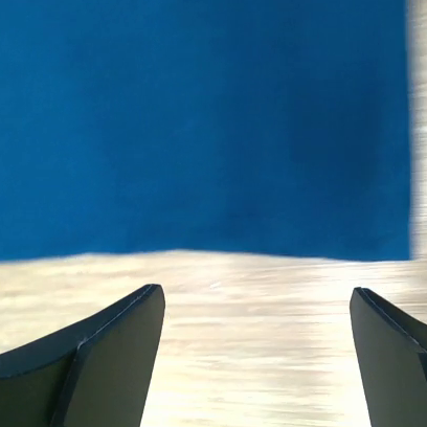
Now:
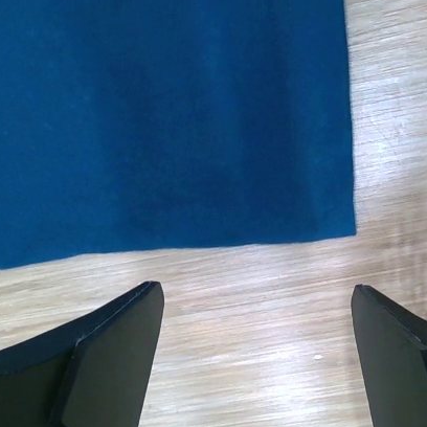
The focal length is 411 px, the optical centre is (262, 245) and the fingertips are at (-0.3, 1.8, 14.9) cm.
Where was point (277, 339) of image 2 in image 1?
[331, 351]
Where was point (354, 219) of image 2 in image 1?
[408, 248]
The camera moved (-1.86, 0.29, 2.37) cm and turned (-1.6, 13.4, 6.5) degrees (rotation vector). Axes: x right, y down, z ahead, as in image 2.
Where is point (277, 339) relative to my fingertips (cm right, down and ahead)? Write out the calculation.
In image 1: (331, 351)
Lens distortion: small
Corrected for the turn = (331, 351) rotated by (1.6, -13.4, -6.5) degrees = (245, 334)
Disparity in x = 245 - 277 = -32 px
Pixels from centre = 245 - 262 = -17 px
Depth = (focal length * move right - pixels from centre * move ahead) / disparity = (411 * (-1.86) - (-17) * 2.37) / (-32) = (-764.46 - (-40.29)) / (-32) = -724.17 / (-32) = 22.6 cm
Right of the camera = (x - centre x) * depth / focal length = (277 - 262) * 22.6 / 411 = 0.8 cm
Down from the camera = (y - centre y) * depth / focal length = (339 - 245) * 22.6 / 411 = 5.2 cm
From the fingertips = (right, down, depth) - fingertips = (0.8, 5.2, 22.6) - (-0.3, 1.8, 14.9) = (1.1, 3.4, 7.7) cm
Would the fingertips close on that exact spot? no
